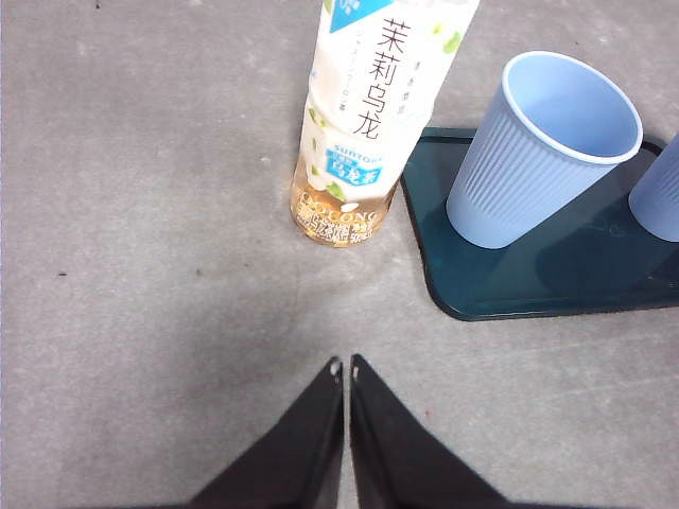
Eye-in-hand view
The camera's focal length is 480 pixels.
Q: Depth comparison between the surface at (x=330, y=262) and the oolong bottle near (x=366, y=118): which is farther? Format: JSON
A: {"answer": "surface at (x=330, y=262)"}
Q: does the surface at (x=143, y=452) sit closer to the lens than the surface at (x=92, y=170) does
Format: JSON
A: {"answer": true}
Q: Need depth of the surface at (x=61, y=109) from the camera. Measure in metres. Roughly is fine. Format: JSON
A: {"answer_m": 0.33}
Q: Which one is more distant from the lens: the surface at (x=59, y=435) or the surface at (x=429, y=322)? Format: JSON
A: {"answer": "surface at (x=429, y=322)"}
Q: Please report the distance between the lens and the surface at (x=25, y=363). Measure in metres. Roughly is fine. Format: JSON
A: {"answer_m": 0.25}
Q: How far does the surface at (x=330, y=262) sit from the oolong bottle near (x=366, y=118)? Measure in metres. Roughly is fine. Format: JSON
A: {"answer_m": 0.12}
